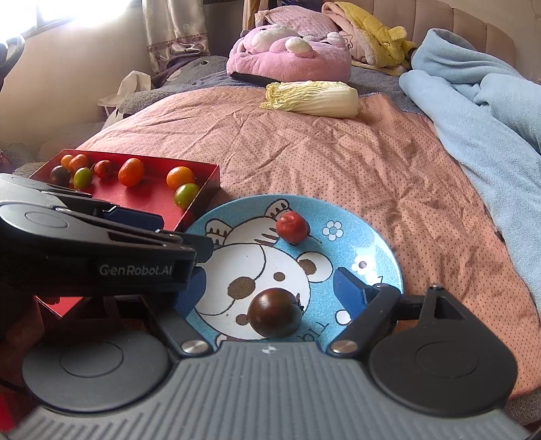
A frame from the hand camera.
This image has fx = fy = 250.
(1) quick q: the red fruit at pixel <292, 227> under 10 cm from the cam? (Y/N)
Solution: N
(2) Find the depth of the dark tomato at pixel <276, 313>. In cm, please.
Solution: It's roughly 16.7 cm from the lens.
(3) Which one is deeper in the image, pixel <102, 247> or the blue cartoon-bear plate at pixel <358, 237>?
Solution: The farther one is the blue cartoon-bear plate at pixel <358, 237>.
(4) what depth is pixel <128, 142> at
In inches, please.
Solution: 16.5 in from the camera.
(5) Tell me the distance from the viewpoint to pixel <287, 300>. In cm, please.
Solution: Its depth is about 17.3 cm.
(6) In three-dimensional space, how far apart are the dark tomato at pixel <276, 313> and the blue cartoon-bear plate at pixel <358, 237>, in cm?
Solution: Around 12.8 cm, point to point.
